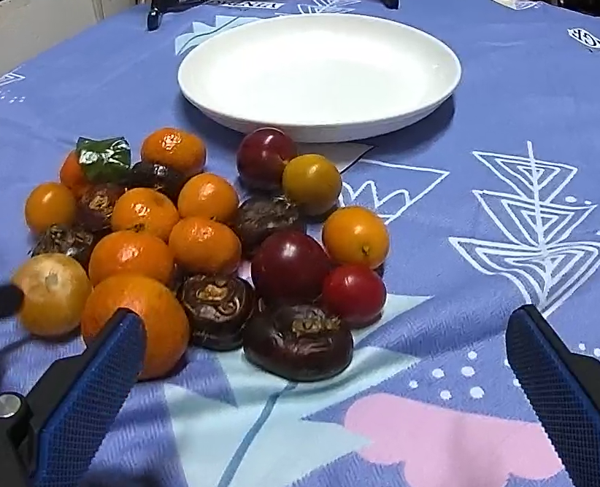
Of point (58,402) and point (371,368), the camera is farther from point (371,368).
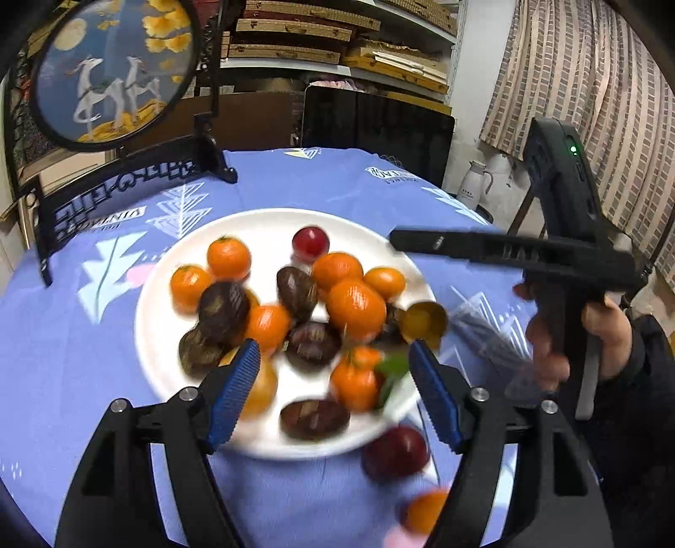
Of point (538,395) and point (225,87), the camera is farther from point (225,87).
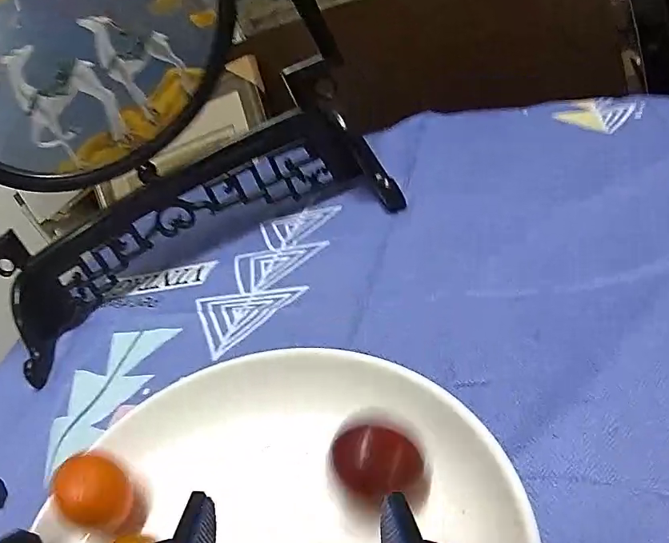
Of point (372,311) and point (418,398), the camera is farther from point (372,311).
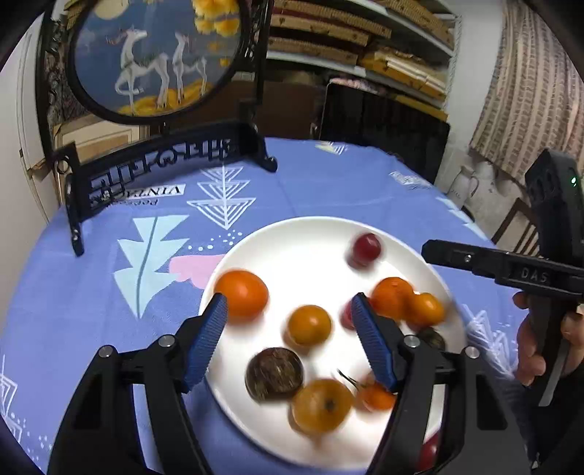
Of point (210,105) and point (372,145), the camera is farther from point (372,145).
